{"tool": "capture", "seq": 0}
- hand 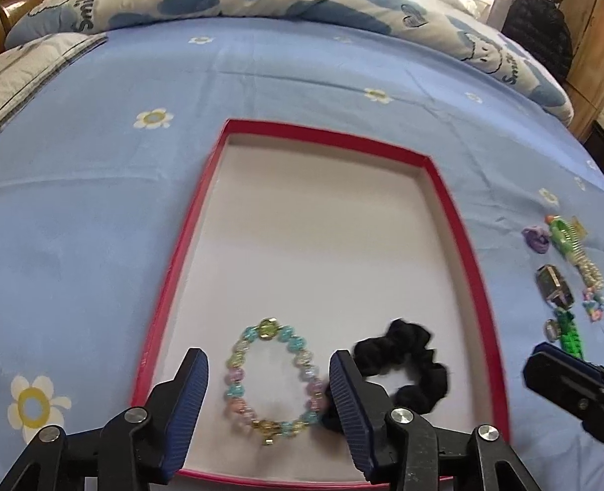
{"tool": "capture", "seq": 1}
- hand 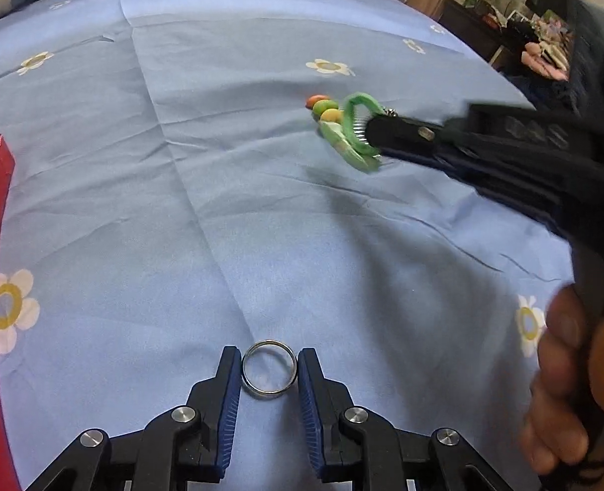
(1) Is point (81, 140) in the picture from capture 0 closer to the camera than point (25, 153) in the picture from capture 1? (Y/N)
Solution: N
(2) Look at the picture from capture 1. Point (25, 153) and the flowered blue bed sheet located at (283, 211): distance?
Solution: 7.5 inches
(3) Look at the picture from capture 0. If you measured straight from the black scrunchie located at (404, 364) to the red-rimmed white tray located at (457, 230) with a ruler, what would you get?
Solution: 5.2 inches
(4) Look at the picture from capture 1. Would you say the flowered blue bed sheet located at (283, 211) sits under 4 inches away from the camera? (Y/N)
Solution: N
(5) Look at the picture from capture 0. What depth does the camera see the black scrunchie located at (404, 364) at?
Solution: 6.9 inches
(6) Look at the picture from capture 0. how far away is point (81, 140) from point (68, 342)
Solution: 9.4 inches
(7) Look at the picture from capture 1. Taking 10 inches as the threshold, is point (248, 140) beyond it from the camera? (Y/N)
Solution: N
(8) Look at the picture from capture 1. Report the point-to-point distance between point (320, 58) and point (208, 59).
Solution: 4.9 inches
